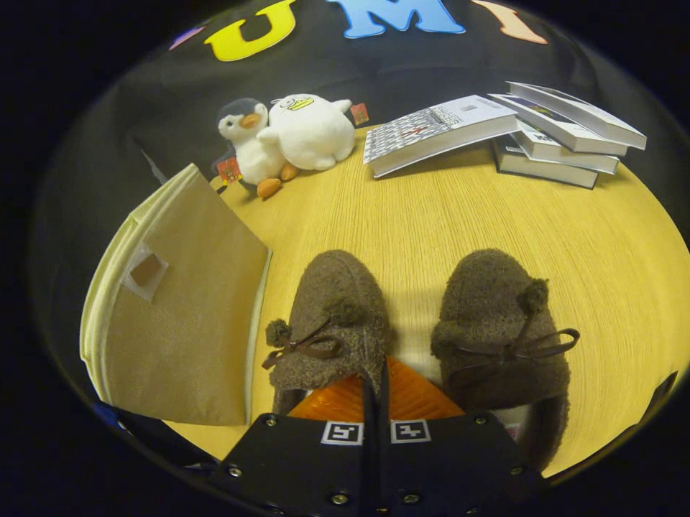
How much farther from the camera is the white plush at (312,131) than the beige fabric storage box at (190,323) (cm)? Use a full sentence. Relative to the beige fabric storage box at (190,323), the white plush at (312,131) is further back by 18.6 centimetres.
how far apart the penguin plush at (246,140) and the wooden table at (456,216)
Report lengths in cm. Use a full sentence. The penguin plush at (246,140) and the wooden table at (456,216) sit about 38.1 centimetres from each other.
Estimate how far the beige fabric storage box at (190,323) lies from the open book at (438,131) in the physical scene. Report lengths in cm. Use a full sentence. The distance of the open book at (438,131) from the beige fabric storage box at (190,323) is about 38.2 centimetres.
